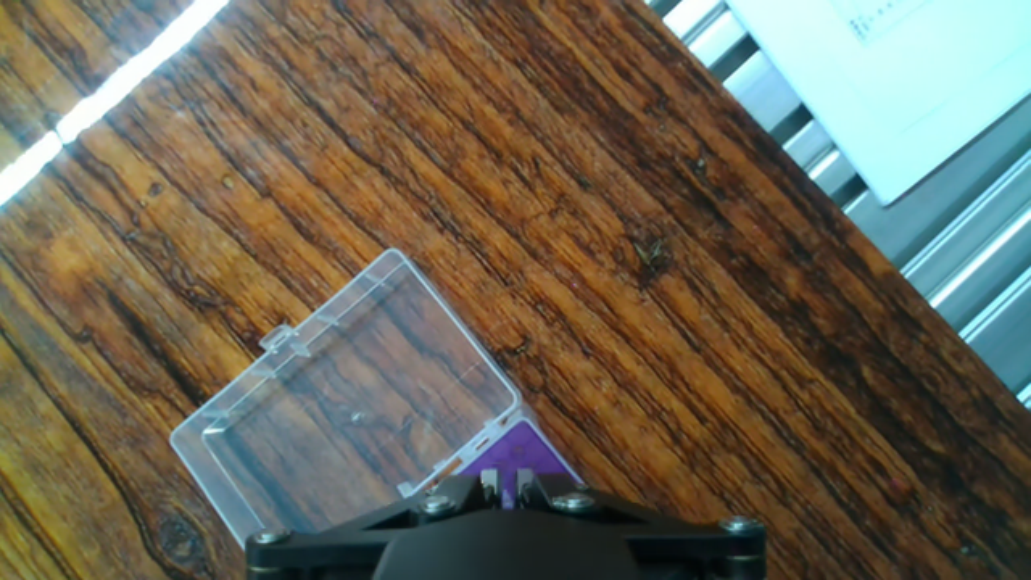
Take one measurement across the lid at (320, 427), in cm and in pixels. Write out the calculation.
Real size ≈ 13.4 cm
Endpoints: (212, 504), (464, 327)
Size in the image = √((464 − 212)² + (504 − 327)²) = 308 px
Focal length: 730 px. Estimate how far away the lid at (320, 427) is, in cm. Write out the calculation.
Depth = focal length × real size / size in the image = 730 × 13.4 / 308 = 31.8 cm
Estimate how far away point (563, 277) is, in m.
0.33
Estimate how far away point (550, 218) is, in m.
0.33
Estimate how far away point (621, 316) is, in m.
0.33
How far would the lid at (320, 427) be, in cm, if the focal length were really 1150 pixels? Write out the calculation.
Depth = focal length × real size / size in the image = 1150 × 13.4 / 308 = 50.0 cm
